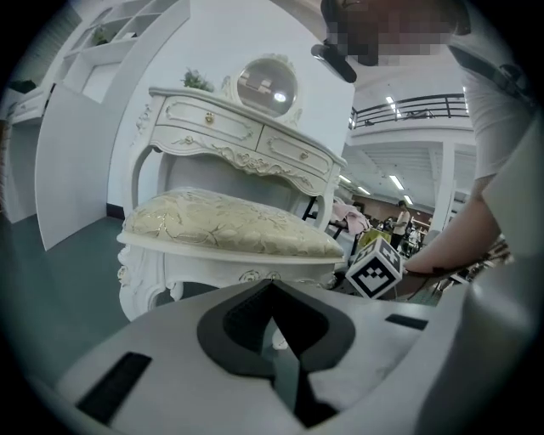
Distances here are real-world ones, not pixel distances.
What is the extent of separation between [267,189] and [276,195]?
0.321 feet

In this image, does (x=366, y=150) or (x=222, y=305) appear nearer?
(x=222, y=305)

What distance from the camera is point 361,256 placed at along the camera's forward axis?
0.665 feet

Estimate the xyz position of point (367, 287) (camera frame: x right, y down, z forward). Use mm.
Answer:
(153, 110, 163)

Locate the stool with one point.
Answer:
[229, 225]

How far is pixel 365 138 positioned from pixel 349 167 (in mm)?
1840

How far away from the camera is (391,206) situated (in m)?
4.547

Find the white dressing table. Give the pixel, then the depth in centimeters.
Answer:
[246,140], 45.0 centimeters

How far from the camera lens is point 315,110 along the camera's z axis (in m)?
0.872

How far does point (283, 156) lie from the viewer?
51.2 centimetres

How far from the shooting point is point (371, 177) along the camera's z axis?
4.032 metres

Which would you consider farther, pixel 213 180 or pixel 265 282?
pixel 213 180

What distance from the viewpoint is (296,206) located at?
99.3 cm

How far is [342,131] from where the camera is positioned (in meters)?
1.052

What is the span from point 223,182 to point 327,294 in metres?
0.865

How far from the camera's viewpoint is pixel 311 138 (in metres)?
0.501

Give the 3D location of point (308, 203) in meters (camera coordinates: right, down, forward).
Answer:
(0.298, -0.122, 1.001)

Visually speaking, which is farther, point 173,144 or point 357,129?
point 357,129

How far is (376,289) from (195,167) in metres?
0.951
